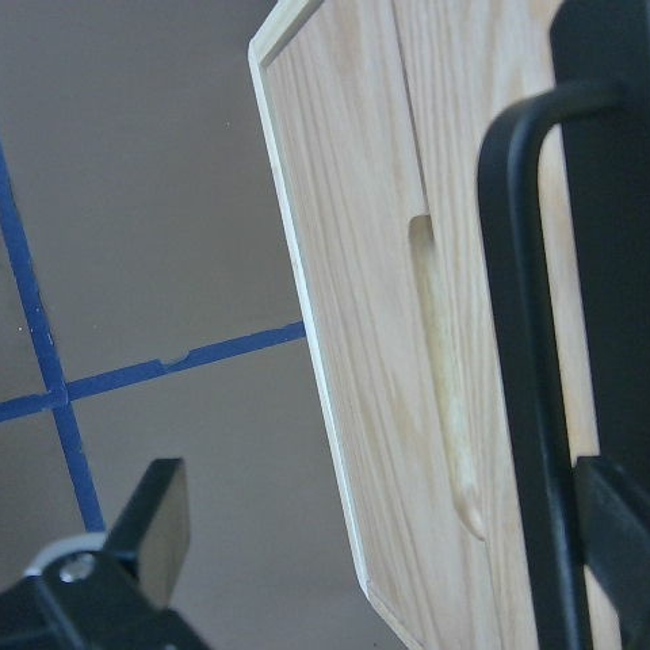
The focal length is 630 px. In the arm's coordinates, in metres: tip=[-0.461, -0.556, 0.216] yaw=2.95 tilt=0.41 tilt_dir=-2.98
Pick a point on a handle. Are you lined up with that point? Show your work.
Handle: pixel (507, 182)
Spot straight below the gripper: (216, 368)
Offset right in the picture ~ 0.015 m
Offset up in the picture ~ 0.068 m
Picture right, in the arm's axes = (cos(yaw), sin(yaw)) = (cos(2.95), sin(2.95)) = (-0.982, 0.190)
Picture up, in the arm's axes = (-sin(yaw), cos(yaw)) = (-0.190, -0.982)
Move = offset right * picture right + offset up * picture up = 0.015 * (-0.982, 0.190) + 0.068 * (-0.190, -0.982) = (-0.028, -0.064) m
Target = tip + move = (-0.461, -0.556) + (-0.028, -0.064) = (-0.489, -0.620) m
Distance to move = sqrt((-0.028)**2 + (-0.064)**2) = 0.070 m
Lined up (within 0.02 m)? 0.070 >= 0.02, so no
